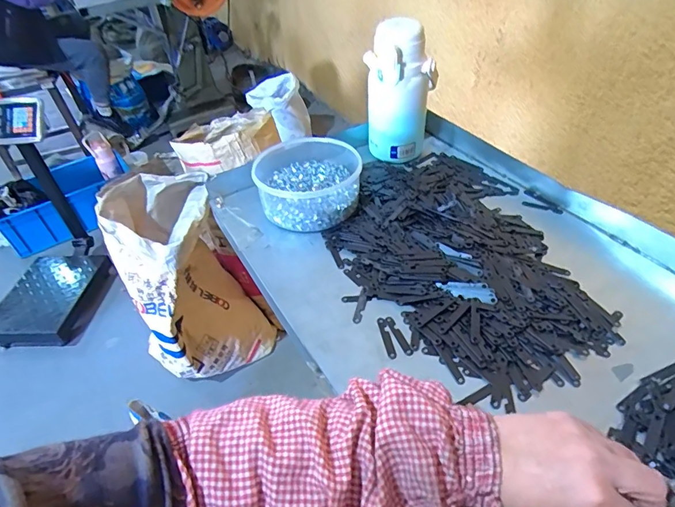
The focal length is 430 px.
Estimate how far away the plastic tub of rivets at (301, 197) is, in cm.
63.3
